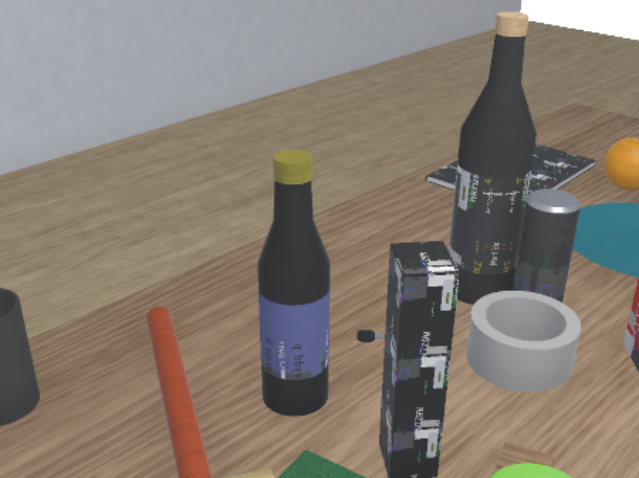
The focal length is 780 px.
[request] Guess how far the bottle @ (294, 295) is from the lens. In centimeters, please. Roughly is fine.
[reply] Maybe 62 cm.
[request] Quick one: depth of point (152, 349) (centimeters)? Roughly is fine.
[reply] Close to 74 cm.
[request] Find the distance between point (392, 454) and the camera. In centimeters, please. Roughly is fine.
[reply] The camera is 59 cm from point (392, 454).
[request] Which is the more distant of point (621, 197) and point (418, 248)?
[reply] Point (621, 197) sits farther back.
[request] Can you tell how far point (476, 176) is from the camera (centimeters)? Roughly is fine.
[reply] Around 78 cm.
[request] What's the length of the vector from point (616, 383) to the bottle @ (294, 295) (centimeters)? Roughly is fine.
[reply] They're about 33 cm apart.
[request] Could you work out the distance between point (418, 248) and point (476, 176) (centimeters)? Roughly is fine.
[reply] Around 26 cm.
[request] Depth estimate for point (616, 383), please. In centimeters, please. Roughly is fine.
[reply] Point (616, 383) sits about 72 cm away.
